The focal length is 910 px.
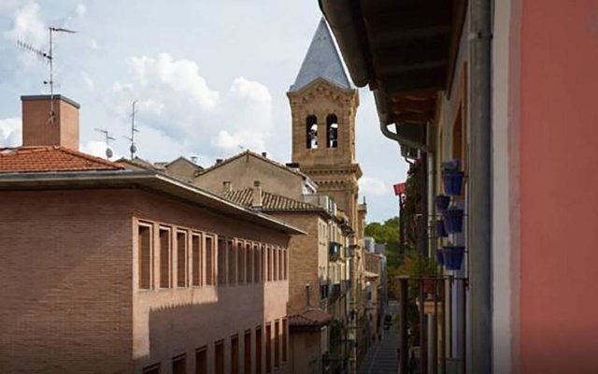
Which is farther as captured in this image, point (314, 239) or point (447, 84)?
point (314, 239)

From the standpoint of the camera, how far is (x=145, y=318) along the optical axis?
18.0 m

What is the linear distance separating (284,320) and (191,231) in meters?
16.2

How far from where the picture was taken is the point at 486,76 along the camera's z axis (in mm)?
3518

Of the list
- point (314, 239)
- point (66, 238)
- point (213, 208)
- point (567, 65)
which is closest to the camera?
point (567, 65)

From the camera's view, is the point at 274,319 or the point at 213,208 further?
the point at 274,319

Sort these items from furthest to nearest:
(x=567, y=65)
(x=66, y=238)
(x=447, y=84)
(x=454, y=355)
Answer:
(x=66, y=238), (x=447, y=84), (x=454, y=355), (x=567, y=65)

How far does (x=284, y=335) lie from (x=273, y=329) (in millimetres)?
3167

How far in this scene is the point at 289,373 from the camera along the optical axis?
37781mm

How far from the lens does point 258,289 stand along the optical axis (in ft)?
103

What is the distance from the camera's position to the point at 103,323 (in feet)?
57.4

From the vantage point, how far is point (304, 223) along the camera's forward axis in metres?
44.4

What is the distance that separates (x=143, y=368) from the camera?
58.1ft

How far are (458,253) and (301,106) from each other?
57558 millimetres

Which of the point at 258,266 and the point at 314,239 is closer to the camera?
the point at 258,266

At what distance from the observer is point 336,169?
204ft

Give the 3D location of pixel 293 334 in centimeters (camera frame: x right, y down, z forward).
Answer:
(-22, 643, 3969)

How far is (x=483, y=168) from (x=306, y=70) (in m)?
62.5

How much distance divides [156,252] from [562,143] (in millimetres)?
16766

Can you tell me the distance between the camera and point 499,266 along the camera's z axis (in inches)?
124

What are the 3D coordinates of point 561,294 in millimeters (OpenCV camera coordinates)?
(772, 318, 2676)

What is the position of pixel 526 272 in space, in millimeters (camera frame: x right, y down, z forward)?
(685, 257, 2734)

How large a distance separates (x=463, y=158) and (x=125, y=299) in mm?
12439
